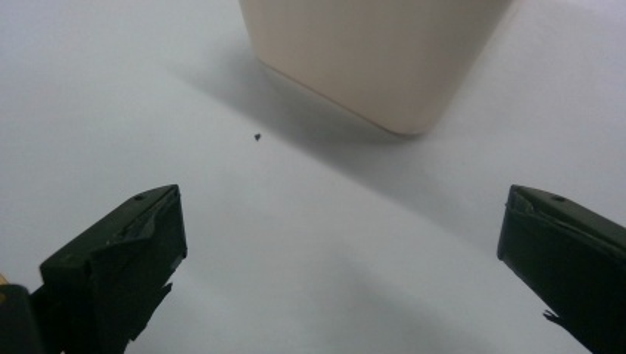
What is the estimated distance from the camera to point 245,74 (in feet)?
0.703

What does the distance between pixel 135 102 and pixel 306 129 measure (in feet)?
0.360

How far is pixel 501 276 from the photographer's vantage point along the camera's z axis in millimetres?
150

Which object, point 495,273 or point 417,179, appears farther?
point 417,179

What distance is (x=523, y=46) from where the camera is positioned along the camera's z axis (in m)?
0.236

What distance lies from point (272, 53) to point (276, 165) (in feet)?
0.230

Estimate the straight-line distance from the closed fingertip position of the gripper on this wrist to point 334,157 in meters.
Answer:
0.072

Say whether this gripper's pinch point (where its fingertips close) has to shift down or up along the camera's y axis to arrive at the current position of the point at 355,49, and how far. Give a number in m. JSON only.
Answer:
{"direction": "up", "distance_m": 0.065}

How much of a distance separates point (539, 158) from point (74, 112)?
0.279m

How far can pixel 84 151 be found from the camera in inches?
7.14

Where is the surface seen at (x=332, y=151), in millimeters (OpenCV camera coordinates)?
(12, -15, 184)

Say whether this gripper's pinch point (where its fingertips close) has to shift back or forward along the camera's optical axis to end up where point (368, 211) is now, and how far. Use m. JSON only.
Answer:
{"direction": "forward", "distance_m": 0.053}

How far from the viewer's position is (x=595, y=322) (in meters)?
0.063

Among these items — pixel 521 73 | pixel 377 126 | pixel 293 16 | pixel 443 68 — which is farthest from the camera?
pixel 521 73

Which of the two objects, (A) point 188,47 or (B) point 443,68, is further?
(A) point 188,47

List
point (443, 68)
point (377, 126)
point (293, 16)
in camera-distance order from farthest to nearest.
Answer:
point (377, 126), point (293, 16), point (443, 68)

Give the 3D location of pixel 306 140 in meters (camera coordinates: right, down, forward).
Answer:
(-0.004, -0.021, 0.187)

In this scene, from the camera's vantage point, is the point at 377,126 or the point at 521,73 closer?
the point at 377,126

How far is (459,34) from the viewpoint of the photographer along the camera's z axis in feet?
0.376

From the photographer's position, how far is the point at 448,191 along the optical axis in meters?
0.172

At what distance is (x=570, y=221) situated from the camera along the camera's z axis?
0.224 ft

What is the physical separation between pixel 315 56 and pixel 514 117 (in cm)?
13.1

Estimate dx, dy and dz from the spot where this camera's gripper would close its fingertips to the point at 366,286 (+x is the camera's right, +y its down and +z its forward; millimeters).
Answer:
(16, 44, 34)

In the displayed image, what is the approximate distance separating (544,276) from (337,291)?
8.8cm

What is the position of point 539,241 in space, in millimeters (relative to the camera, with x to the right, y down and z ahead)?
(52, 15, 73)

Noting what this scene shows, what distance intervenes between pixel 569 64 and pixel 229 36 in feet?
0.802

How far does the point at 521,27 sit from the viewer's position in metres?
0.247
